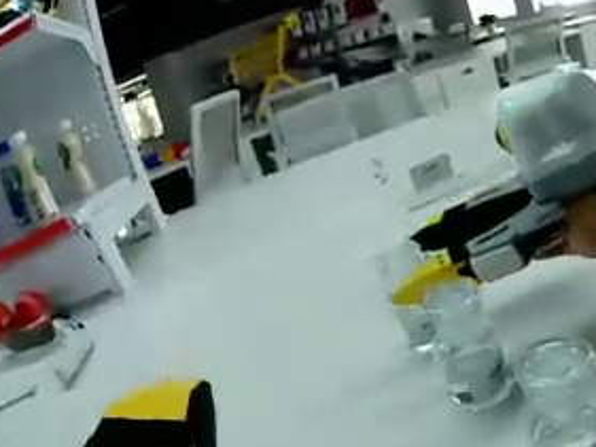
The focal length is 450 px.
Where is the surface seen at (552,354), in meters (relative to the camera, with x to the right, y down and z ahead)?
(0.113, 0.065, 0.179)

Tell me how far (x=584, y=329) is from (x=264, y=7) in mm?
6193

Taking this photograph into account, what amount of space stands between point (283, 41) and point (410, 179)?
8.122ft

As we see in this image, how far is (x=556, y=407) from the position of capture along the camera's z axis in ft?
0.56

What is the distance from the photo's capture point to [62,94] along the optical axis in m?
0.98

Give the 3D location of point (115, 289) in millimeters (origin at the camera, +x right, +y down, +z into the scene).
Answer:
(-353, 128, 800)

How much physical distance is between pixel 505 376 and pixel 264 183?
3.309 ft

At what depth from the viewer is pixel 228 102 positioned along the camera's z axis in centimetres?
172.7

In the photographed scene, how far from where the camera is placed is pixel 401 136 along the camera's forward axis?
1165 millimetres

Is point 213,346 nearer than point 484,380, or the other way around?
point 484,380

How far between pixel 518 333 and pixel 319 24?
5.91 meters

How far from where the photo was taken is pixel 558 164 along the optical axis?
9.54 inches

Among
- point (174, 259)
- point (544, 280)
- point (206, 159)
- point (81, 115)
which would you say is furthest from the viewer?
point (206, 159)

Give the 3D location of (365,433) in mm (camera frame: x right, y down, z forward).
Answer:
(40, 156, 306)

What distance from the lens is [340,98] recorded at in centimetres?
132.0

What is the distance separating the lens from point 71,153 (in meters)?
0.95

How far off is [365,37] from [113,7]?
11.089ft

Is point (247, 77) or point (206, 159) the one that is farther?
point (247, 77)

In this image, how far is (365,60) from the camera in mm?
5663

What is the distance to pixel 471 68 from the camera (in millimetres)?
2511

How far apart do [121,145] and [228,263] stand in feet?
1.66

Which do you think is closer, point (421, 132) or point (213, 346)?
point (213, 346)

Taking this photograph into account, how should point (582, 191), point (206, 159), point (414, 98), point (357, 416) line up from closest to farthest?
point (582, 191) < point (357, 416) < point (414, 98) < point (206, 159)
